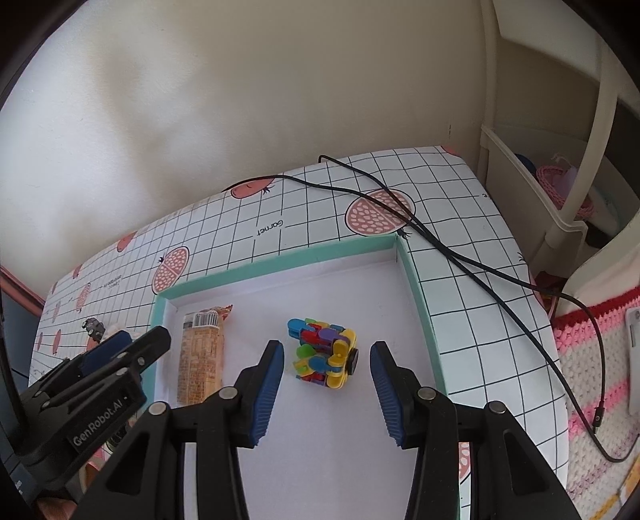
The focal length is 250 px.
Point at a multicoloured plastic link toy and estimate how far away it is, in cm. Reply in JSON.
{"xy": [327, 353], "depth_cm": 13.8}
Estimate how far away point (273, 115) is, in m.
0.28
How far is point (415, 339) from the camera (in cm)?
15.6
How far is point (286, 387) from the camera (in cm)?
16.1
